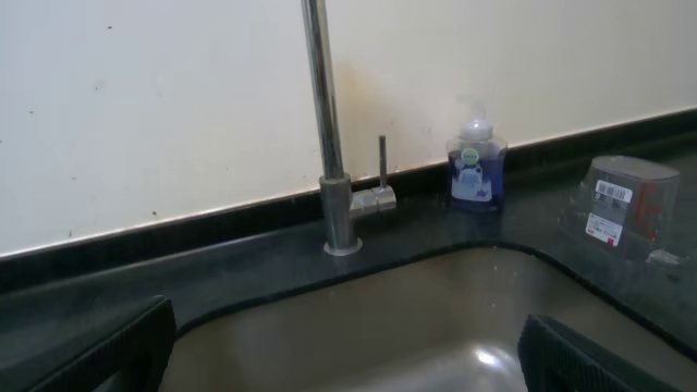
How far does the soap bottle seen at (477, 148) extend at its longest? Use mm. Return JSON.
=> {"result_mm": 148}
